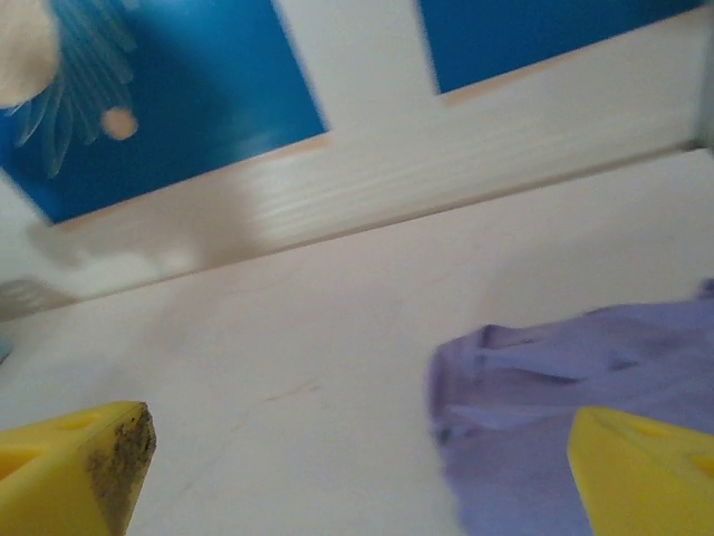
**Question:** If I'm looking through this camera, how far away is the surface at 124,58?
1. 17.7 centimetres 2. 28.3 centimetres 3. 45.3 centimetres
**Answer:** 3

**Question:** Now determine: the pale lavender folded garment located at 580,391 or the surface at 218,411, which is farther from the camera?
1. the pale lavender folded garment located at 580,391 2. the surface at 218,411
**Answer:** 2

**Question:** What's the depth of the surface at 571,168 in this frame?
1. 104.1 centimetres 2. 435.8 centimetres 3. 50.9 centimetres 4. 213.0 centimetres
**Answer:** 3

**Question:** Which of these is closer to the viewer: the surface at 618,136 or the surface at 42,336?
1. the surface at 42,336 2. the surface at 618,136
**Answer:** 2

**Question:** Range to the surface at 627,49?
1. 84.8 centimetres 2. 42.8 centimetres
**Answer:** 2

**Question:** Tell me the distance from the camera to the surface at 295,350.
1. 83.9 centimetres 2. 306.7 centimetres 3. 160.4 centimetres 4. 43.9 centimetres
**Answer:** 4

